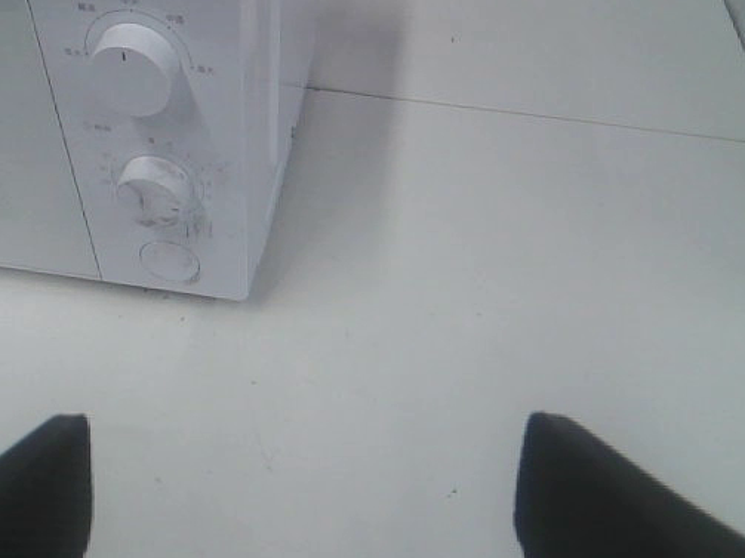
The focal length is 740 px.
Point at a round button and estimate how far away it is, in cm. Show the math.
Position in the image: (135, 65)
Opposite edges: (118, 111), (149, 27)
Apparent size = √((149 − 118)² + (111 − 27)²) = 90 px
True size ≈ 3.9 cm
Depth = focal length × true size / apparent size = 740 × 3.9 / 90 = 32.1 cm
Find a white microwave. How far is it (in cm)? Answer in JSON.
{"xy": [73, 111], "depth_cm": 35.7}
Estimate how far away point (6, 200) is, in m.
0.415
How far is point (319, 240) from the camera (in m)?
0.513
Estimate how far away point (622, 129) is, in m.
0.608
